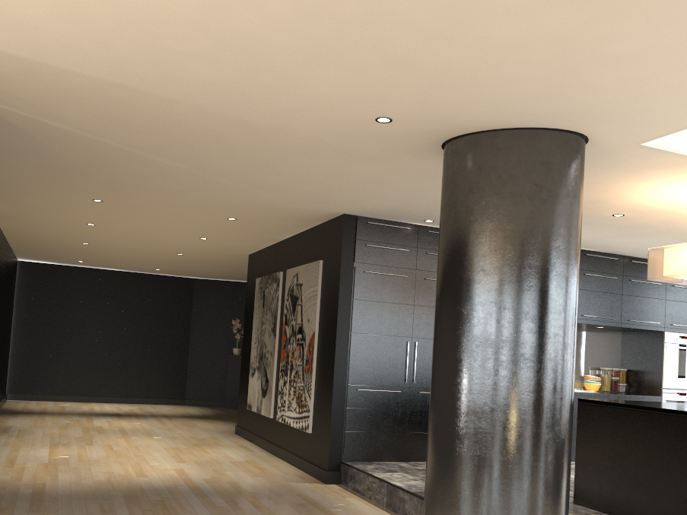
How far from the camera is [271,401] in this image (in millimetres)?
8366

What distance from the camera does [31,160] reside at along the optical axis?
5.60 meters

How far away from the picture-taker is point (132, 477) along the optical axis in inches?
245

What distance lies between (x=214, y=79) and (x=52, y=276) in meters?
11.0

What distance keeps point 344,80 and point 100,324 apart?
37.2 feet

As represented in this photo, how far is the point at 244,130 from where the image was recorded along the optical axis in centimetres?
453

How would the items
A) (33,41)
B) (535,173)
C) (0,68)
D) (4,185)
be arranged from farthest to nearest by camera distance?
(4,185) → (535,173) → (0,68) → (33,41)

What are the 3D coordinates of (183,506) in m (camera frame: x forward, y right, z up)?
(5.22, -1.29, -2.00)

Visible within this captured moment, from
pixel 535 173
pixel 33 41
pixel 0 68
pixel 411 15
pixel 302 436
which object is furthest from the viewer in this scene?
pixel 302 436

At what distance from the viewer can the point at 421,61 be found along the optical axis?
11.0 ft

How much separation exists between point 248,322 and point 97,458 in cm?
334

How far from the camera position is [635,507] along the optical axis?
186 inches

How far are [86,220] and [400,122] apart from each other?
5.35 m

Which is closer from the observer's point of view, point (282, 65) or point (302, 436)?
point (282, 65)

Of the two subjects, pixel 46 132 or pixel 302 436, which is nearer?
pixel 46 132

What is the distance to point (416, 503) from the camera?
519 centimetres

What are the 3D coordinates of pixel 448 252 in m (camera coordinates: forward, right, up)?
(4.32, 0.67, 0.03)

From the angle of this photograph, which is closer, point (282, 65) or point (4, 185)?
point (282, 65)

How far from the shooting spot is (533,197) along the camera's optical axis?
13.5ft

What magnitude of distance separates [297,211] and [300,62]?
11.8ft

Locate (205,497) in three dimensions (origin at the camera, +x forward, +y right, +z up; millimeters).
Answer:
(5572, -1179, -2054)

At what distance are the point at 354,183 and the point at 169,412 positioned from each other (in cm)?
823

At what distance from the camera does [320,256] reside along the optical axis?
741 cm
